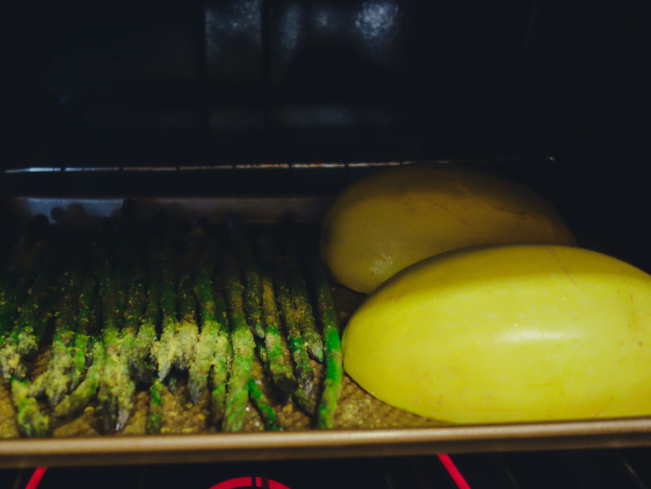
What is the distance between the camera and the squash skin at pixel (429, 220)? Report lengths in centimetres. 40.0 centimetres from the camera.
